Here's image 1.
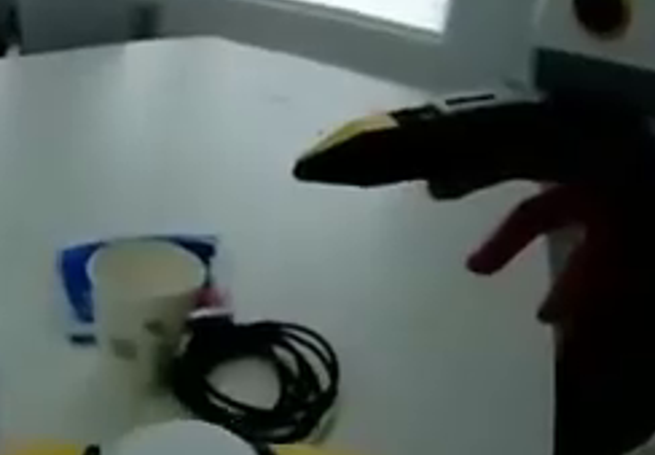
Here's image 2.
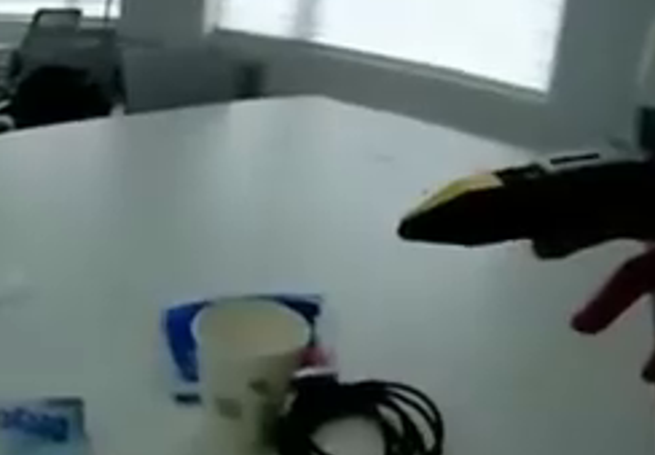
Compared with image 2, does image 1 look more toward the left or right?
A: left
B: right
B: right

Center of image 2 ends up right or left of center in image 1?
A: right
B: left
B: left

